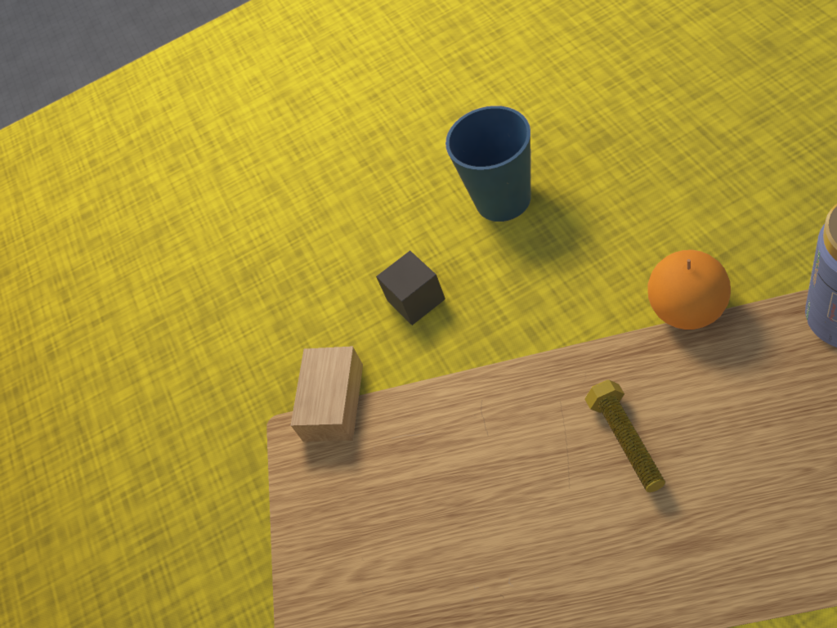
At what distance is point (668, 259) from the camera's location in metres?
0.72

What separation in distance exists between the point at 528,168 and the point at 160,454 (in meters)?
0.40

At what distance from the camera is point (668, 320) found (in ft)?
2.38

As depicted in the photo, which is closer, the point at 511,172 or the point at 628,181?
the point at 511,172

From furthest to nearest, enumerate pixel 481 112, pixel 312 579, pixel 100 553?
pixel 481 112
pixel 100 553
pixel 312 579

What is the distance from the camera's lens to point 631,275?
78.7 centimetres

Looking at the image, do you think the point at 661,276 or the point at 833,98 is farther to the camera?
the point at 833,98

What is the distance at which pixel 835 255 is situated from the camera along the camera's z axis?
632 mm

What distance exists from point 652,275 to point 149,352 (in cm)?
45.3

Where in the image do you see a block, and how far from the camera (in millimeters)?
[411,287], 786 millimeters

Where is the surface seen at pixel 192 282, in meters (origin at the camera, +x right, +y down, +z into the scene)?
(-0.216, -0.030, 0.898)

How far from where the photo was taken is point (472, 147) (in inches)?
33.06

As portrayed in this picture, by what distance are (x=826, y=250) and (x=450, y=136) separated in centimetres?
32.0

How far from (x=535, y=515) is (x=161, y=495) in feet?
1.02

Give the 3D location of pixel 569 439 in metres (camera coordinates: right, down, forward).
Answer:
(0.115, 0.096, 0.718)

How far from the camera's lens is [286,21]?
42.83 inches

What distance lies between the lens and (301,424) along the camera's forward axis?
0.75m

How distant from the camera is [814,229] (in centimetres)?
77.1
